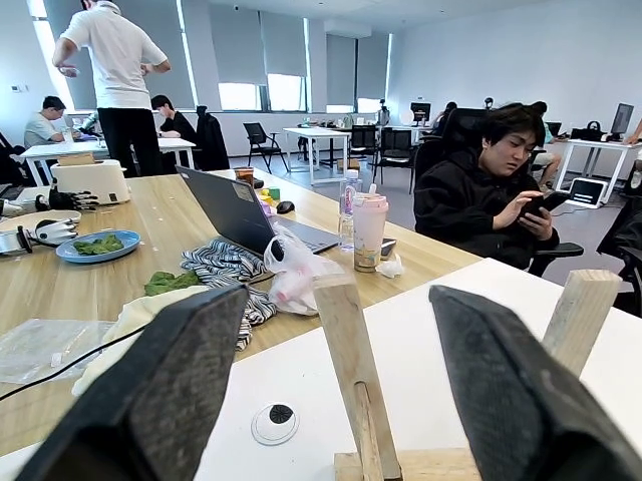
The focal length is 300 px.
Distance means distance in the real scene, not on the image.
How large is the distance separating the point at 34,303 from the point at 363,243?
25.71 inches

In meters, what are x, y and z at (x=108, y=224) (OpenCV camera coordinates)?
(-0.653, -0.115, 0.897)

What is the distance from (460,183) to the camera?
3.818ft

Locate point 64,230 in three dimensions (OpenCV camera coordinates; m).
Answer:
(-0.711, -0.088, 0.812)

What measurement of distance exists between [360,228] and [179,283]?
0.399 metres

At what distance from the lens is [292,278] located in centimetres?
58.2

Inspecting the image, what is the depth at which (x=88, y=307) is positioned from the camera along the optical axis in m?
0.555

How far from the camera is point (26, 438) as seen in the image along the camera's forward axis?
1.141 feet

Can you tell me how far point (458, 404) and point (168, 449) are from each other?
7.0cm

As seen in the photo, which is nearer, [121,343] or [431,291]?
[431,291]

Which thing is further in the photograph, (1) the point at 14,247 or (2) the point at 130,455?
(1) the point at 14,247

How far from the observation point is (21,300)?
567mm

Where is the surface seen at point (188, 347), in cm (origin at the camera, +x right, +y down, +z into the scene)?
(-3.1, 1.8, 6.6)

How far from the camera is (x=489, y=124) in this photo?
3.753 feet

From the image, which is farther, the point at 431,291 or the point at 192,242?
the point at 192,242

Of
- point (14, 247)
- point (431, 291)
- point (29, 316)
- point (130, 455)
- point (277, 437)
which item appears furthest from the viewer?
point (14, 247)

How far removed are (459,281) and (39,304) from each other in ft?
2.718

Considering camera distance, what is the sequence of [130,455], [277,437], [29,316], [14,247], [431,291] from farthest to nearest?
1. [14,247]
2. [29,316]
3. [277,437]
4. [431,291]
5. [130,455]

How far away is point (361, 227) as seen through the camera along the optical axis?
68.3 cm

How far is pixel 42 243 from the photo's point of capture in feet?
2.557

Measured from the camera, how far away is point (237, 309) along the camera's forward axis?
9.2 centimetres

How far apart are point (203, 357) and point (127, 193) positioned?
1.285m

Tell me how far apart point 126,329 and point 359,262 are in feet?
1.529
